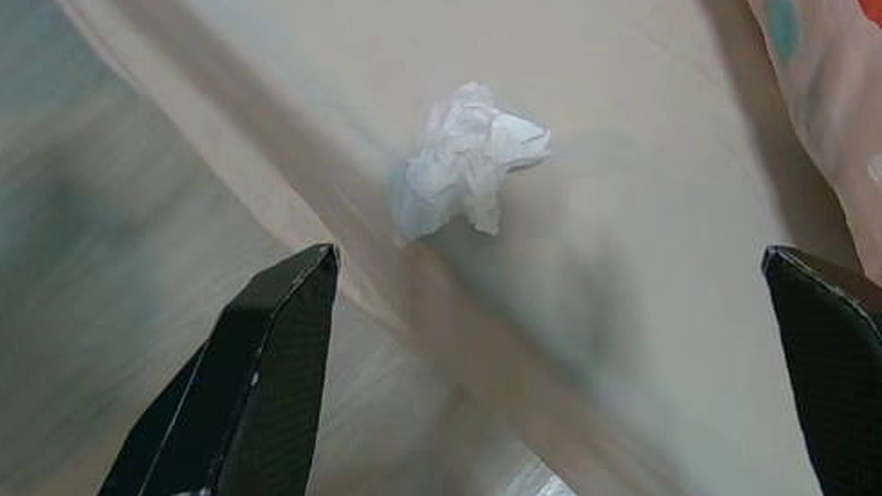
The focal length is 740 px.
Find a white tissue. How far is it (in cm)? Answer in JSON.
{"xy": [475, 143], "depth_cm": 30.9}
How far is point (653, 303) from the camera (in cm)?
30.7
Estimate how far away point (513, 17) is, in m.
0.356
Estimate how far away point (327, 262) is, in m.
0.105
